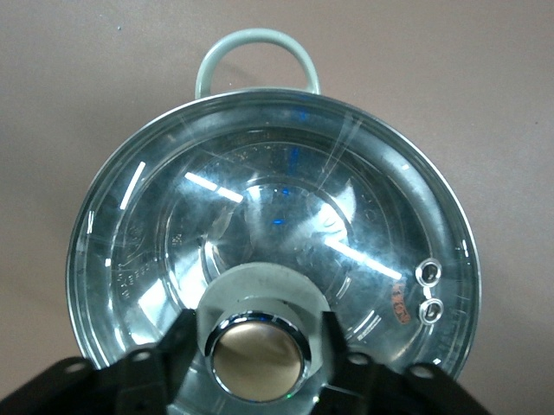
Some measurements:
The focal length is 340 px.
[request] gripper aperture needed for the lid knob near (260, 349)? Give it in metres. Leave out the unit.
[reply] 0.039
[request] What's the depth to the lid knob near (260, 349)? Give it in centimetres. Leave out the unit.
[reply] 14.2
